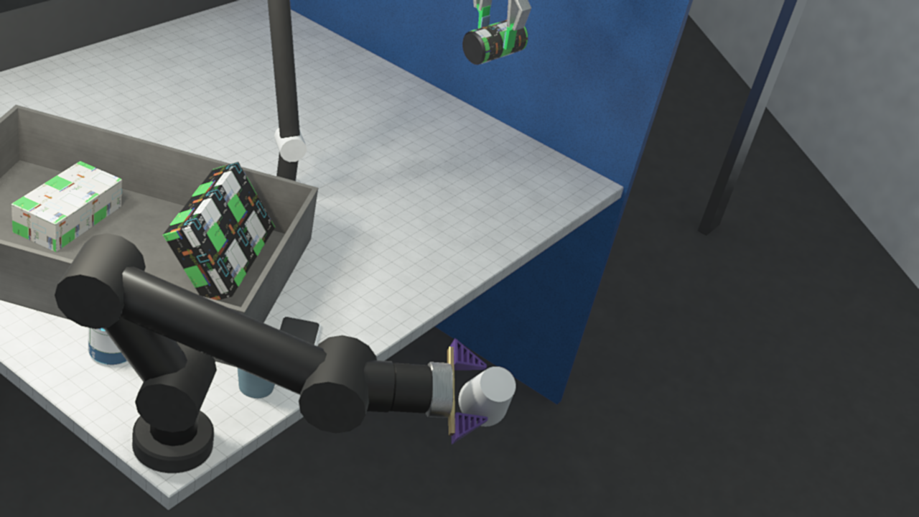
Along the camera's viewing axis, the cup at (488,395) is 1.58 m out.
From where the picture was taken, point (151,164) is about 2.21 m away.
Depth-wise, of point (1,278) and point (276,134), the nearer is point (1,278).
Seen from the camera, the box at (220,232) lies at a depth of 2.01 m.
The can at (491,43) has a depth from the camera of 2.22 m.
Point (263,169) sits 2.40 m from the camera.
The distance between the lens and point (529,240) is 2.38 m.
